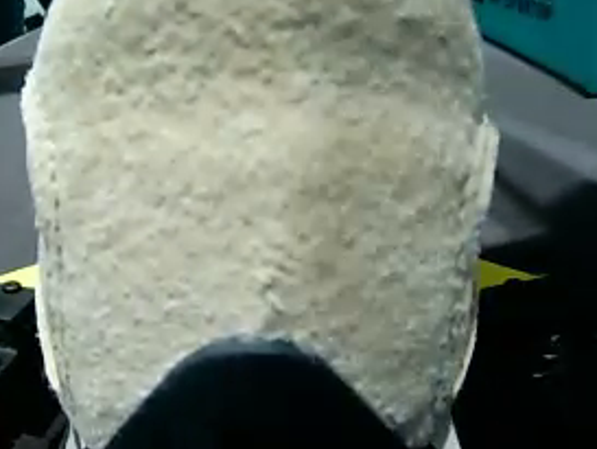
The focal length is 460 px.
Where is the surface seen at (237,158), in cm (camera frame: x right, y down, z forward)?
(-0.7, -0.8, 5.5)

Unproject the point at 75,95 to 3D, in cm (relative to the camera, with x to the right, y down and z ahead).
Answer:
(-3.0, -1.6, 5.6)

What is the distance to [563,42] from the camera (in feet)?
1.17

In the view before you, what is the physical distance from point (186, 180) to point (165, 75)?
0.53 inches

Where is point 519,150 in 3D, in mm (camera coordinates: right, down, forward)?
(132, -37, 254)

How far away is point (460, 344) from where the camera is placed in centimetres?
7.3

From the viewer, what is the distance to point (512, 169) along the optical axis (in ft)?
0.77

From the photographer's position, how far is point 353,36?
5.5 cm

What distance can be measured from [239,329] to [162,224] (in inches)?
0.65

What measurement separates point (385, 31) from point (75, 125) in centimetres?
4.4

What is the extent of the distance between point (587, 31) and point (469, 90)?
36.5 cm

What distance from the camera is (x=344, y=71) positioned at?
56mm

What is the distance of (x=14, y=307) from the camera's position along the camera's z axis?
0.08 metres

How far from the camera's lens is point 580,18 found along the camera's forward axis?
32.4 cm

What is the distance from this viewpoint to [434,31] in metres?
0.06

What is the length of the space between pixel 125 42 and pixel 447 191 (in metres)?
0.05

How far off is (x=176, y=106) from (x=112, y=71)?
0.033 ft

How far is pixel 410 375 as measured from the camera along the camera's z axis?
0.07 metres
